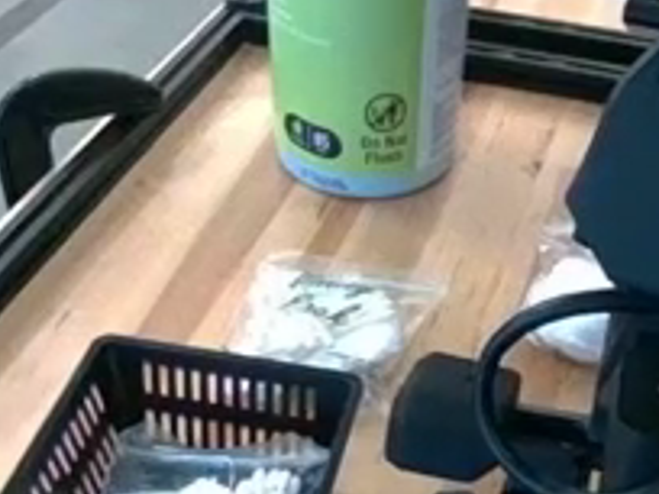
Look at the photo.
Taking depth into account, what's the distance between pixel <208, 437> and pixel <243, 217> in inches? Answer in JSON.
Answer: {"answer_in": 7.6}
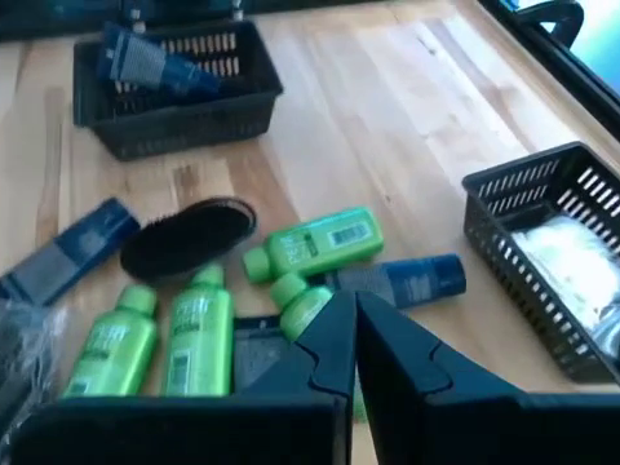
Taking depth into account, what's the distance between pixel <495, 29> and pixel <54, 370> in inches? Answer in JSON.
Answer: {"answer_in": 21.7}
